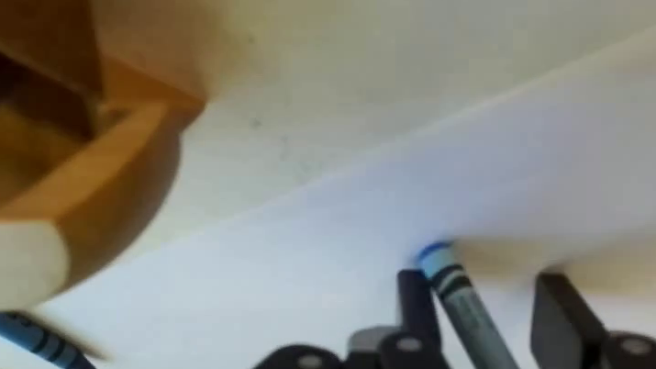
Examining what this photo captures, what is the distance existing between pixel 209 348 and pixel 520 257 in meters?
0.11

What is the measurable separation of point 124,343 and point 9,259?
0.430 ft

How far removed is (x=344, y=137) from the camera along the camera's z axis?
131 millimetres

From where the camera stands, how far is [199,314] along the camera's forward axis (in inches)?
7.69

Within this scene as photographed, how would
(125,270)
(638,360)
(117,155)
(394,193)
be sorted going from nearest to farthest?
(117,155), (638,360), (394,193), (125,270)

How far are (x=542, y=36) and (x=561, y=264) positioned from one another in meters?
0.07

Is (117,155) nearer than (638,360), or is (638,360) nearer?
(117,155)

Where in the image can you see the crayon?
(494,363)

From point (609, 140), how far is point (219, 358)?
0.474 feet

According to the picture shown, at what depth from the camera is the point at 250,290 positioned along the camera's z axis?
182mm

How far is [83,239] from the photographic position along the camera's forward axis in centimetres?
9.4

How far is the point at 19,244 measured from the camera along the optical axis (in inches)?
3.60

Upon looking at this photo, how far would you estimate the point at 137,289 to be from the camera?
0.617 ft

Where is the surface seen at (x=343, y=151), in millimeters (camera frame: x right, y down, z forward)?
(3, -6, 134)

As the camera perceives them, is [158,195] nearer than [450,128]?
Yes

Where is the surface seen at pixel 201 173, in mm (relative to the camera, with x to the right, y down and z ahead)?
(-27, -2, 145)

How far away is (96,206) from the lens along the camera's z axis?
9.3 cm

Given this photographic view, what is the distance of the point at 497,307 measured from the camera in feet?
0.57
